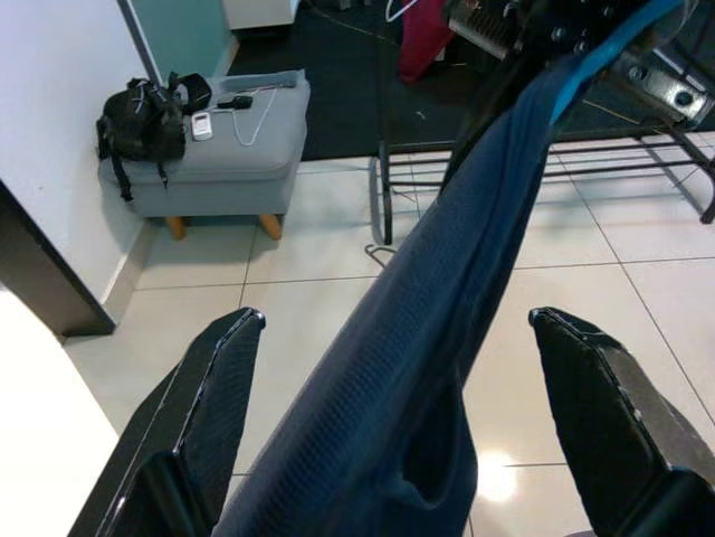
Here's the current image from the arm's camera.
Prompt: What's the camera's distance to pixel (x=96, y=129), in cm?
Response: approximately 111.3 cm

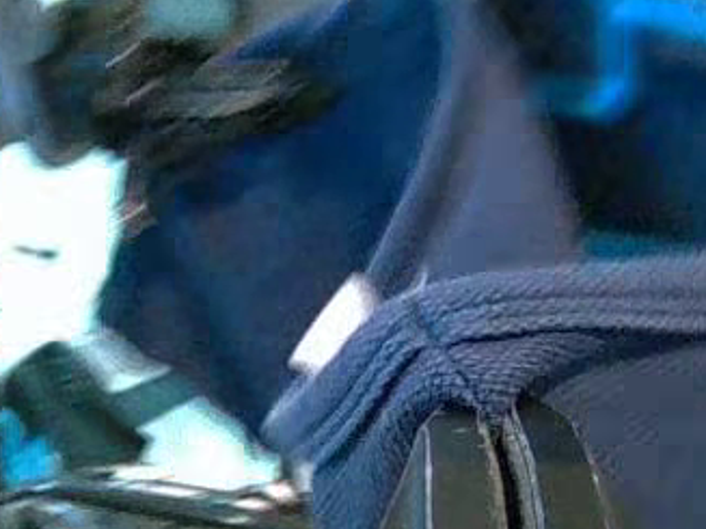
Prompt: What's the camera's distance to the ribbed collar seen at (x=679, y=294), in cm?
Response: approximately 10.9 cm

